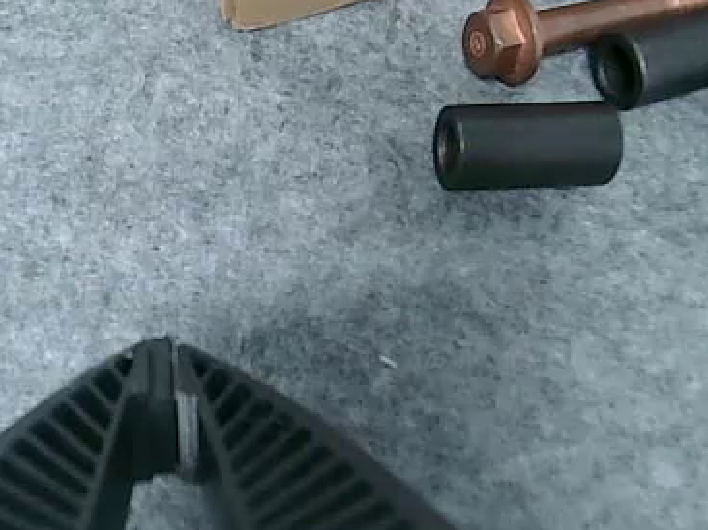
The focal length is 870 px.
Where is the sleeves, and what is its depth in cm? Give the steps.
Pixel: (532, 144)
Edge pixels: (434, 149), (621, 142)
Span in the image = √((621 − 434)² + (149 − 142)²) = 187 px
True span ≈ 3.7 cm
Distance = focal length × true span / span in the image = 870 × 3.7 / 187 = 17.2 cm
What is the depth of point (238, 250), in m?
0.18
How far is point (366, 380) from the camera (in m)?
0.17
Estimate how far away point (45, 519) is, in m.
0.09
